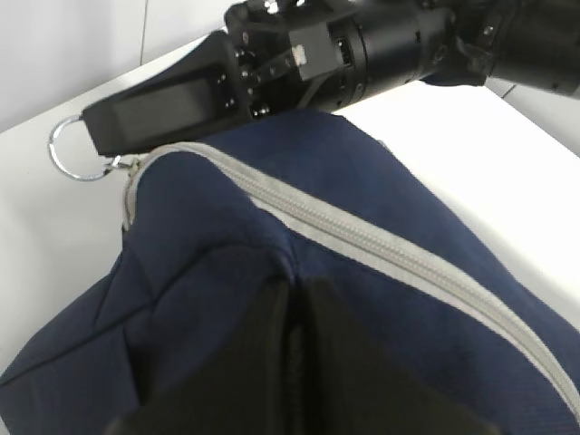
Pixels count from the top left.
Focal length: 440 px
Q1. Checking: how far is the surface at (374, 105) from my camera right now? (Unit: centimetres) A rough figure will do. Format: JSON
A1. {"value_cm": 55}

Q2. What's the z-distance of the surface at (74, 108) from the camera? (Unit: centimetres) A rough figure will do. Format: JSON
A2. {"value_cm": 43}

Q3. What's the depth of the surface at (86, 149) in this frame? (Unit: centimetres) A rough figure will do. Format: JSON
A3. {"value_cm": 40}

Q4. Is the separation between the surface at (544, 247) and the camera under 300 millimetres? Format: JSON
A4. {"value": false}

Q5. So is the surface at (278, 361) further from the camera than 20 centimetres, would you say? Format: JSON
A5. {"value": false}

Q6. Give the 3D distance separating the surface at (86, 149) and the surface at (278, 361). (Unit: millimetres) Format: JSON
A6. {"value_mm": 378}

